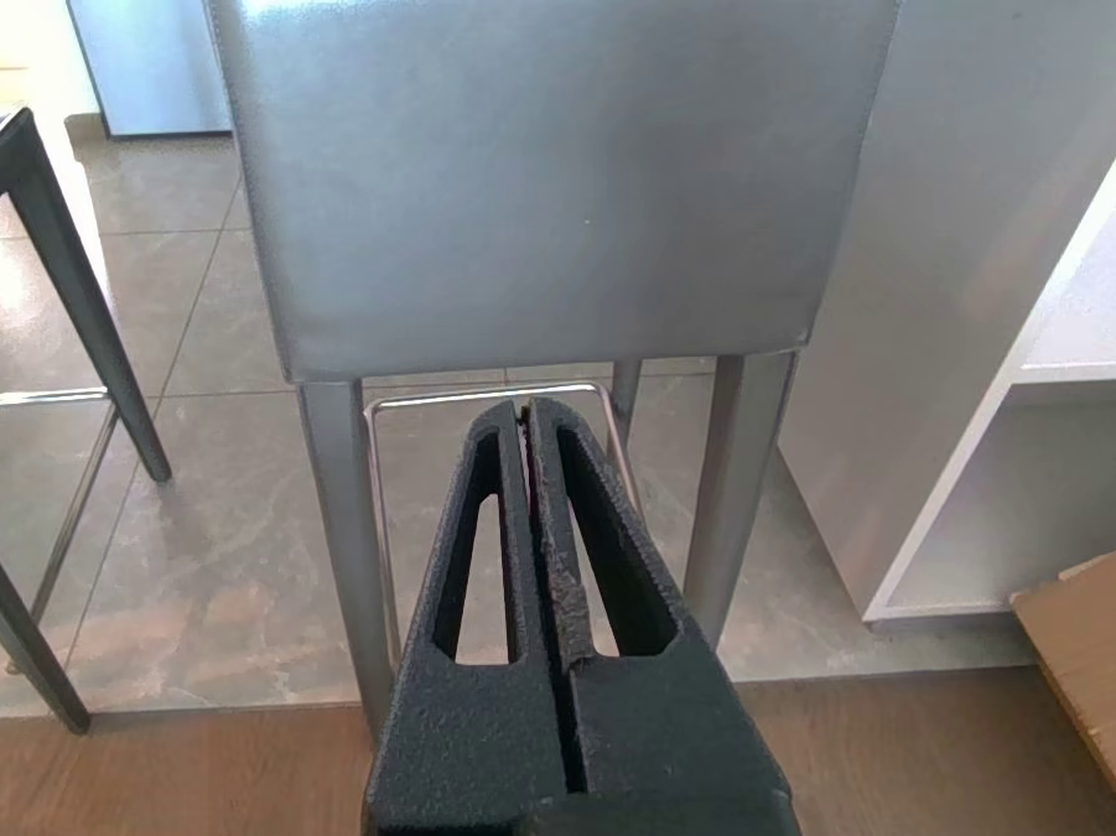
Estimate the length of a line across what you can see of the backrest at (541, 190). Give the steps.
Real size ≈ 36.5 cm
Edges: (249, 190), (850, 190)
Size in pixels = 850 − 249 = 601 px
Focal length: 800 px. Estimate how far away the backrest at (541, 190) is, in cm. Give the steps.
Distance from the camera = focal length × real size / size in pixels = 800 × 36.5 / 601 = 48.6 cm
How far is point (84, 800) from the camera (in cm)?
88.4
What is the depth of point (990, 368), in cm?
67.4
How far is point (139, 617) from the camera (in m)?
1.062
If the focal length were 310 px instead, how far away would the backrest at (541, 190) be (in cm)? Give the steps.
Distance from the camera = focal length × real size / size in pixels = 310 × 36.5 / 601 = 18.8 cm
